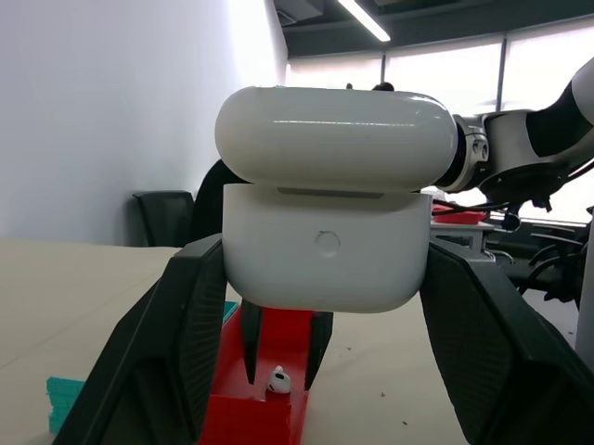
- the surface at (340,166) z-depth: 74 mm
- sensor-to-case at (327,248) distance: 86 mm
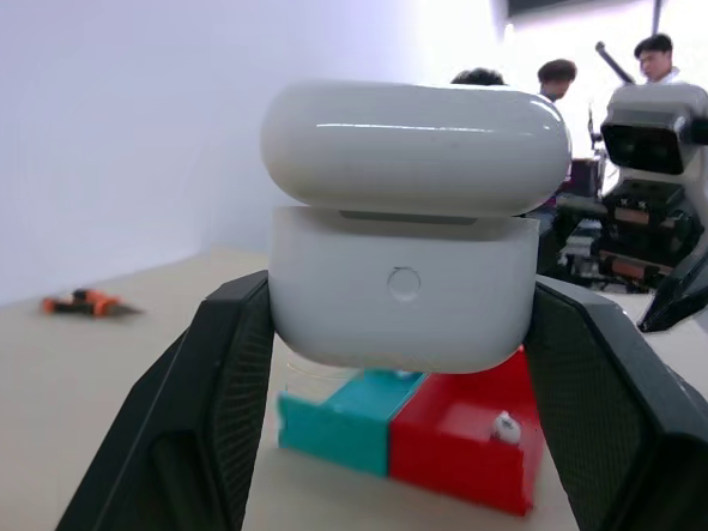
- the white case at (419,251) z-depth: 86 mm
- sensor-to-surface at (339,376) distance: 414 mm
